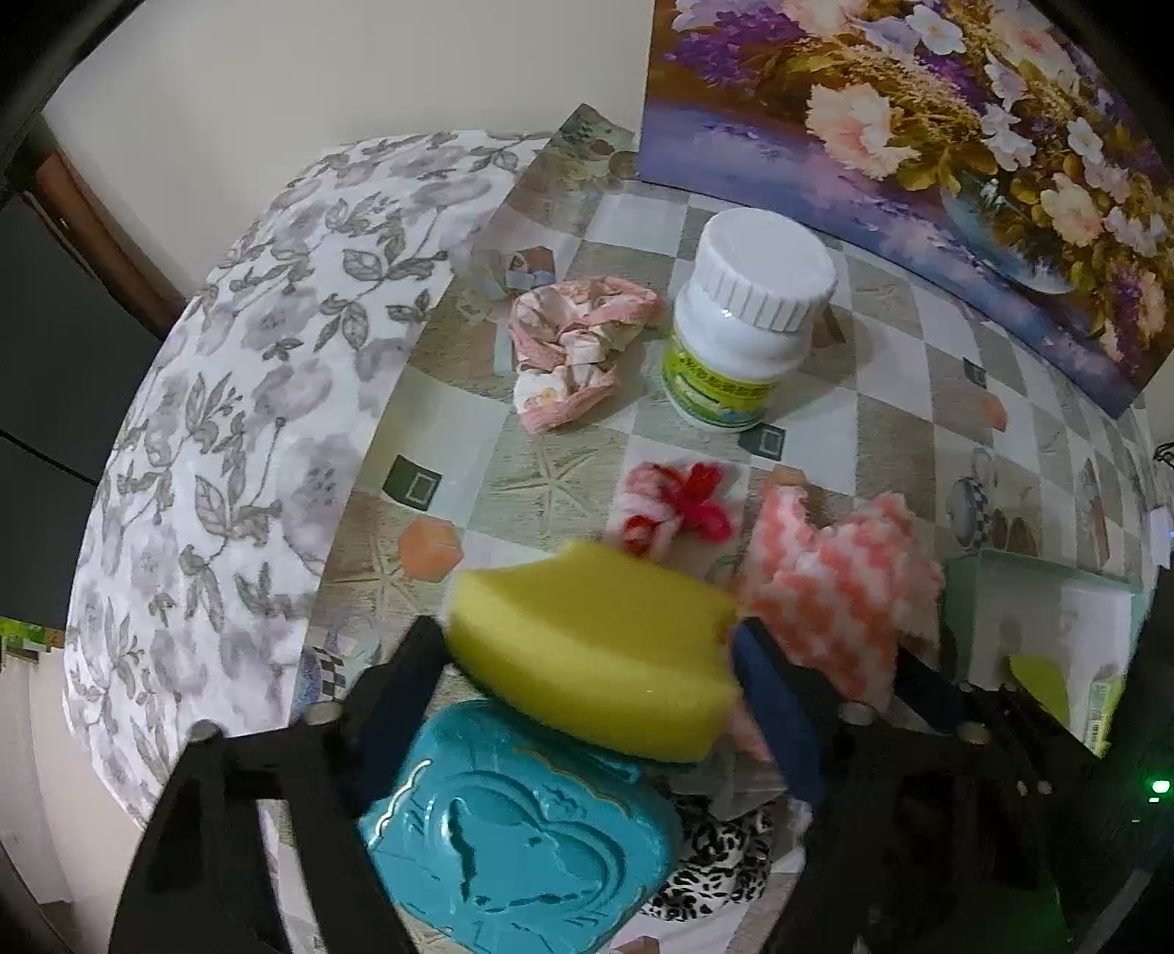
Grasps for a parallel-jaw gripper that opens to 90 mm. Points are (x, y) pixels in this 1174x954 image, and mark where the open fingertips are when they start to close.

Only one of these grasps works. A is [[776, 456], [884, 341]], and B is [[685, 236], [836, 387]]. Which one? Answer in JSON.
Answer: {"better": "B", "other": "misses"}

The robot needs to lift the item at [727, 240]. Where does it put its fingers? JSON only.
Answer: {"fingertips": [[664, 272], [834, 351]]}

